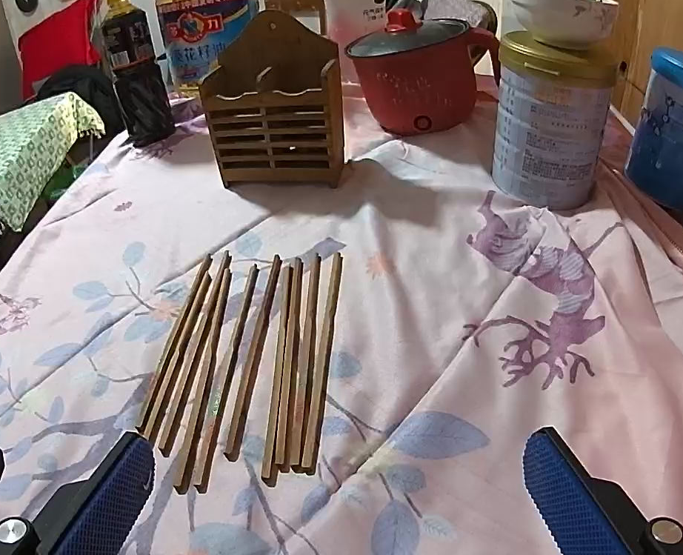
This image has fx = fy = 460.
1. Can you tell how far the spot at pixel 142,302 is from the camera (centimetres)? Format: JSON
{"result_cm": 40.0}
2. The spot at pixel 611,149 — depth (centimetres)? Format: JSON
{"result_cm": 55.0}
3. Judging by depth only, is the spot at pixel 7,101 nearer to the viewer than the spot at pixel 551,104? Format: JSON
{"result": false}
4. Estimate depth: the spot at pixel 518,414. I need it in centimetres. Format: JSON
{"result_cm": 28.8}
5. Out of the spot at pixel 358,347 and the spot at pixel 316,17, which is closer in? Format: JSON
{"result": "spot at pixel 358,347"}
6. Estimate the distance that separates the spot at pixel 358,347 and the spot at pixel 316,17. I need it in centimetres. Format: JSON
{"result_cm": 256.0}
